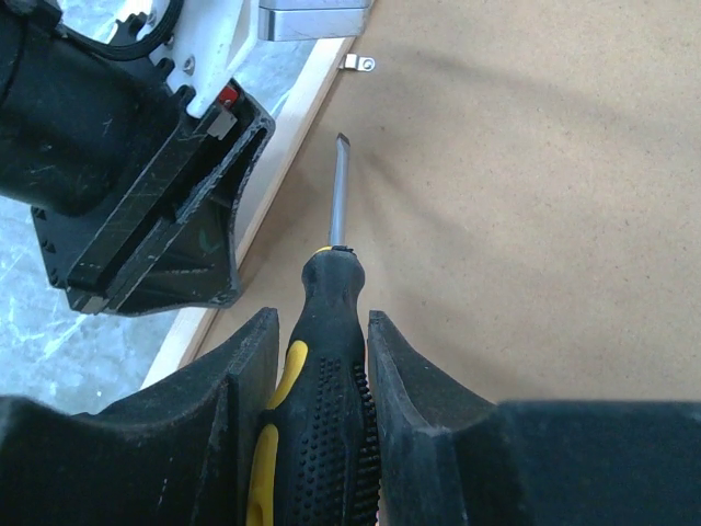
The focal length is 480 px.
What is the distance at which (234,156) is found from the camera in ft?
0.546

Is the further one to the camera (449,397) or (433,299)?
(433,299)

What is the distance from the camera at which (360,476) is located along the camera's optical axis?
0.099 meters

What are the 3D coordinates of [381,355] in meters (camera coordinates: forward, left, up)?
(0.104, -0.007, -0.020)

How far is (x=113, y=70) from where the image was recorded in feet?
0.500

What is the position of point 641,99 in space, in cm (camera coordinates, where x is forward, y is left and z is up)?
(22.3, -13.6, 7.7)

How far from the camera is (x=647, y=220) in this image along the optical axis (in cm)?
21.6

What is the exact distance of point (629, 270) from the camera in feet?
0.707

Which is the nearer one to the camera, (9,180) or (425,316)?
(9,180)

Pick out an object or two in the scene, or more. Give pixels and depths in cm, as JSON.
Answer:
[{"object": "black-and-yellow screwdriver", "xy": [335, 374], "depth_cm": 11.5}]

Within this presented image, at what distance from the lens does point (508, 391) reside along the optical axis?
0.221 metres

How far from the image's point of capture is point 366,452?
103 mm

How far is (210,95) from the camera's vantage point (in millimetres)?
146

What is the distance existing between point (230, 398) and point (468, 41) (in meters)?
0.229

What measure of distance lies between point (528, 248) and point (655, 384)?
0.261 ft

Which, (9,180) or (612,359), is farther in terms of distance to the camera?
(612,359)

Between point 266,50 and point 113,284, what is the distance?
0.176 m

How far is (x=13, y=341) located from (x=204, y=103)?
251mm
